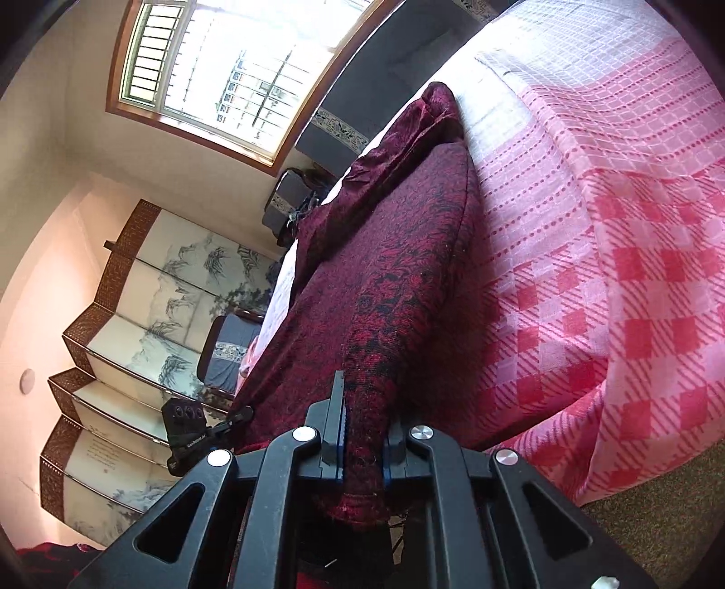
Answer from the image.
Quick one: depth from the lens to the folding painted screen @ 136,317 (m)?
Somewhere near 1.658 meters.

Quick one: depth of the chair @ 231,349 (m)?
Somewhere near 1.673 meters.

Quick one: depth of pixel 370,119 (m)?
Somewhere near 1.200 meters.

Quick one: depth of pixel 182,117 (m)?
Somewhere near 1.438 meters.

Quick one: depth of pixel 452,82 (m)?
Somewhere near 0.339 meters.

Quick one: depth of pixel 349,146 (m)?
Somewhere near 1.362 meters.

